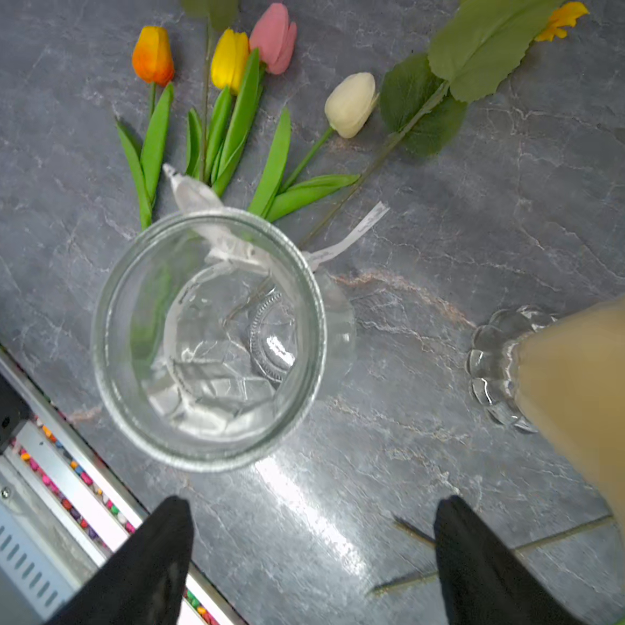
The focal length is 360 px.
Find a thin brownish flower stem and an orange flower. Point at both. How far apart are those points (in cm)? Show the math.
Thin brownish flower stem: at (437, 97), depth ≈ 28.1 cm
Orange flower: at (150, 59), depth ≈ 31.9 cm
Offset in the image plane ≈ 24.5 cm
Depth offset = 31.9 − 28.1 = 3.8 cm
Distance = √(offset in the image plane² + depth offset²) = √(24.5² + 3.8²) = 24.8 cm
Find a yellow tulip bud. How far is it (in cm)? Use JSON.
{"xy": [233, 45], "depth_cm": 30.0}
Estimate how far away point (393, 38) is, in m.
0.318
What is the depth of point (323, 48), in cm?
32.7
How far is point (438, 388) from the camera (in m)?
0.296
